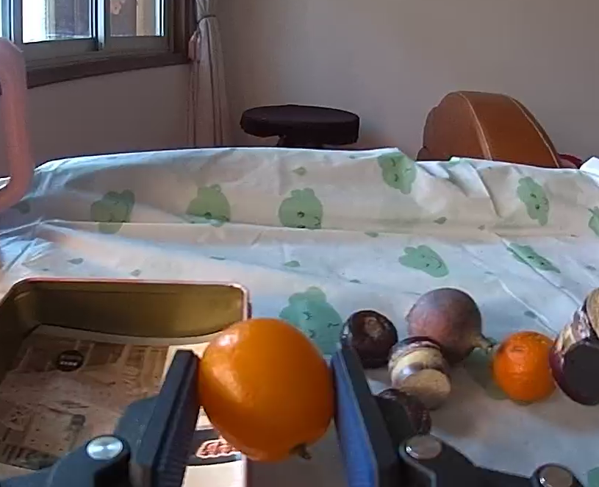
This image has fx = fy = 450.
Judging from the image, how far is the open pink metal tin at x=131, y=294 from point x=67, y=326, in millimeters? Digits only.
56
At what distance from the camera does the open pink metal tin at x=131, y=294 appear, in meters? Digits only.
0.257
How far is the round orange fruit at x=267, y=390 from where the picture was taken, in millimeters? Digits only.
102
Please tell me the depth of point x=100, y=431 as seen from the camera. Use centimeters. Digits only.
19.9
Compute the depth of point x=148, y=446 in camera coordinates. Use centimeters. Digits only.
7.6
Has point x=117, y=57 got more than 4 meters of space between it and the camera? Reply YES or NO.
NO
